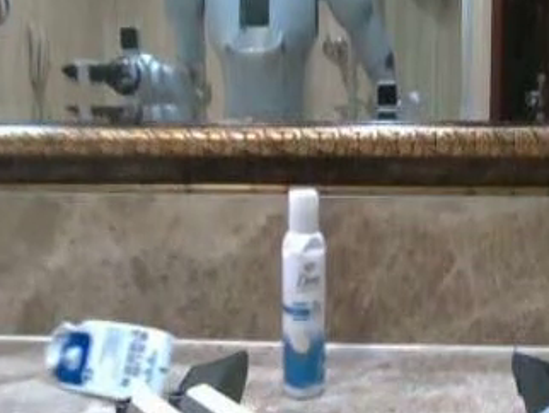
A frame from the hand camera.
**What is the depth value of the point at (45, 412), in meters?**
The point at (45, 412) sits about 0.521 meters away.

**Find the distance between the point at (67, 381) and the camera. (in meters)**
Its depth is about 0.555 meters.

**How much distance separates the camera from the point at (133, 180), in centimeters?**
Around 63.1 centimeters.

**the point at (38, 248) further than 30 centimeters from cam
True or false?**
true

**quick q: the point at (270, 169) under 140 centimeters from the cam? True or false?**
true

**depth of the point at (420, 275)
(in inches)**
22.7 inches.

